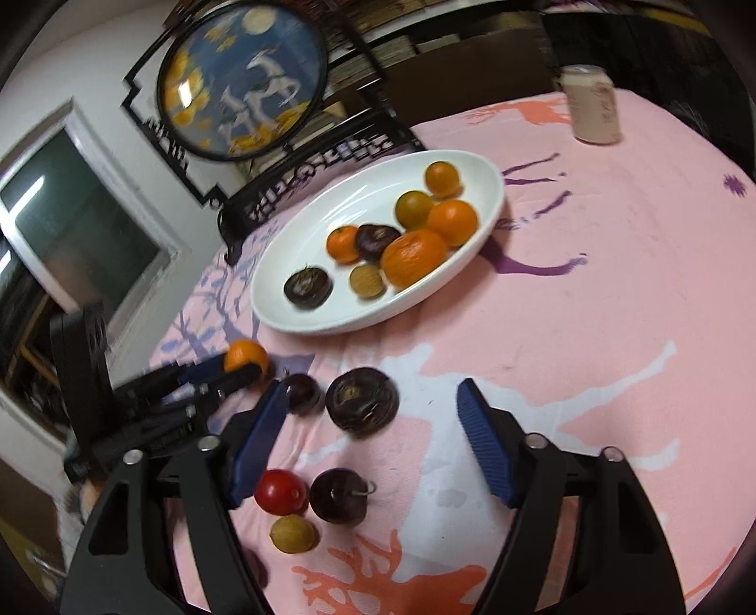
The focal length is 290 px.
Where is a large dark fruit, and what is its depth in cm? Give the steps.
Pixel: (362, 400)
Endpoints: (330, 418), (395, 385)
Span in the image = sqrt((395 - 330)^2 + (418 - 385)^2) = 73 px
Real span: about 4.1 cm
Depth = focal length * real span / span in the image = 290 * 4.1 / 73 = 16.3 cm
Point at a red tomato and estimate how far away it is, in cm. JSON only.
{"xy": [280, 492], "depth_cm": 13.1}
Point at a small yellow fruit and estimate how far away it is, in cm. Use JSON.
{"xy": [292, 533], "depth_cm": 11.5}
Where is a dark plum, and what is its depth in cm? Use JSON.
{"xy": [303, 391], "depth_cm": 17.2}
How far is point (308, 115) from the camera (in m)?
0.387
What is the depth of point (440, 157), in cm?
28.5
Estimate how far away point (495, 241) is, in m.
0.205
